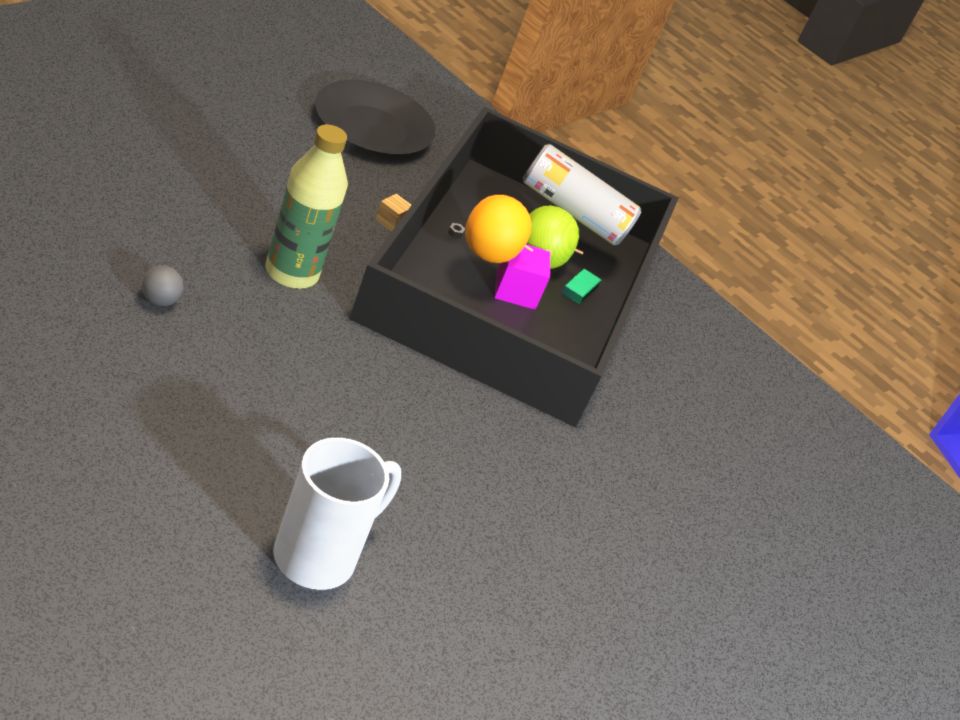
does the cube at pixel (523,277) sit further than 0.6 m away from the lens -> yes
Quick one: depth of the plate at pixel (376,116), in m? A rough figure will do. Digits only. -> 1.8
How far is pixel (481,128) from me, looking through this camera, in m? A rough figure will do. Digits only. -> 1.7
